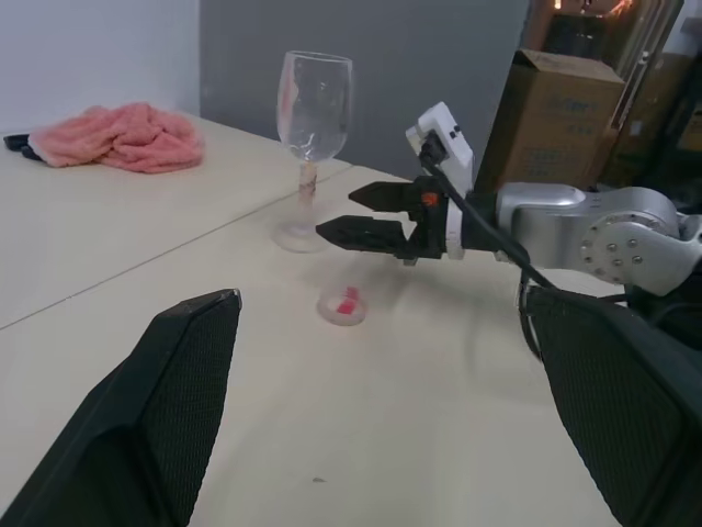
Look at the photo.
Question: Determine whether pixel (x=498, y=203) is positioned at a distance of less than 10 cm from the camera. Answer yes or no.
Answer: no

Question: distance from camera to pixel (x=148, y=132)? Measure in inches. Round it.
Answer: About 21 in.

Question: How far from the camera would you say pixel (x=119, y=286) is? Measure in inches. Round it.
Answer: About 13 in.

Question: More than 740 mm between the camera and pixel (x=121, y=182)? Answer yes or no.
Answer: no

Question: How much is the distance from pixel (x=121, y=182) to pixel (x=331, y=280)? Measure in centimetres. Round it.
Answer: They're about 30 cm apart.

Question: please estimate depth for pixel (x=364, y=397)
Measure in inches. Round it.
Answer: Pixel (x=364, y=397) sits about 11 in away.

